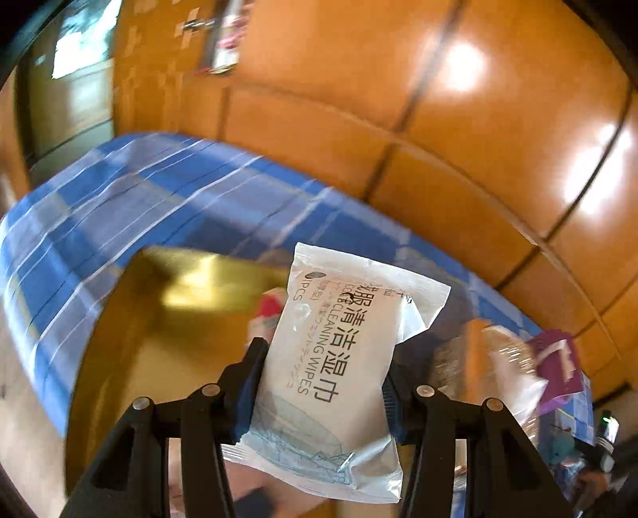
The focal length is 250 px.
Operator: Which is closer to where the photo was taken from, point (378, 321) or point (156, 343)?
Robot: point (378, 321)
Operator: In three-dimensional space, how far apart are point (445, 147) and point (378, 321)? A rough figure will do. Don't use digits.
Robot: three hundred ninety-seven millimetres
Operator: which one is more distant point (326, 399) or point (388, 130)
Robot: point (388, 130)
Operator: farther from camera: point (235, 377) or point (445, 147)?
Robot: point (445, 147)
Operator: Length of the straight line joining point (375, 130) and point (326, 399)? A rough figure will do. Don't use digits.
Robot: four hundred thirty-seven millimetres
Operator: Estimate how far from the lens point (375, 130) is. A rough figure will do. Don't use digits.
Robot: three hundred seventy-four millimetres
